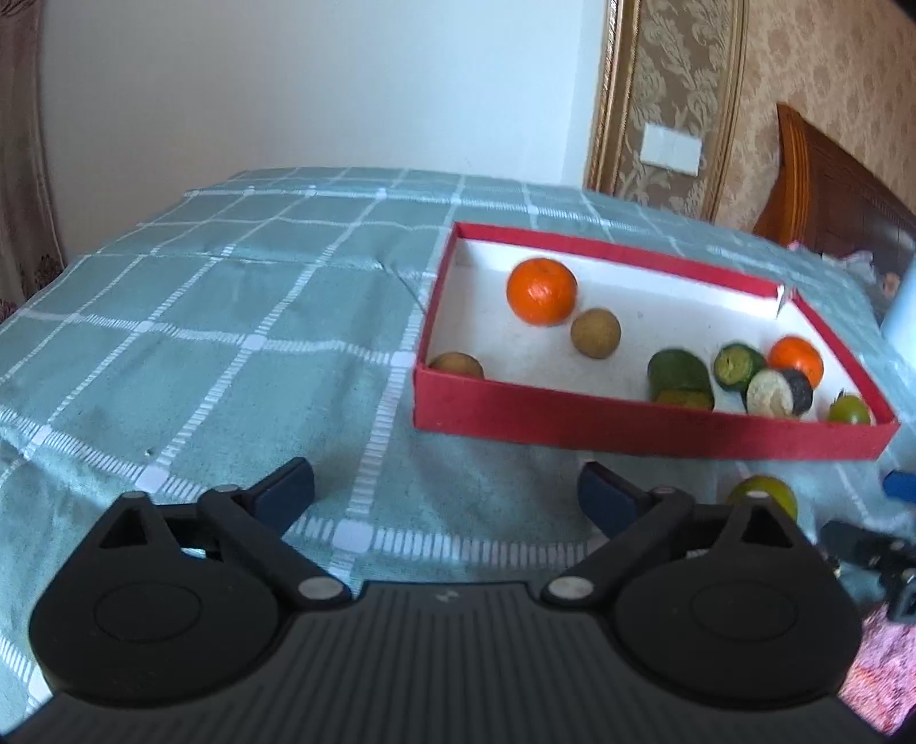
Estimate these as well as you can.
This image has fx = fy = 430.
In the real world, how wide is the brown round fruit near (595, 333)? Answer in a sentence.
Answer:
The brown round fruit near (595, 333) is roughly 1.1 in across.
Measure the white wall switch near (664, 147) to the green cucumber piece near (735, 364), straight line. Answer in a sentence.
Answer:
The direct distance between the white wall switch near (664, 147) and the green cucumber piece near (735, 364) works out to 31.2 in.
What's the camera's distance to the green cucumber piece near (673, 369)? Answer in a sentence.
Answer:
Looking through the camera, the green cucumber piece near (673, 369) is about 7.2 in away.
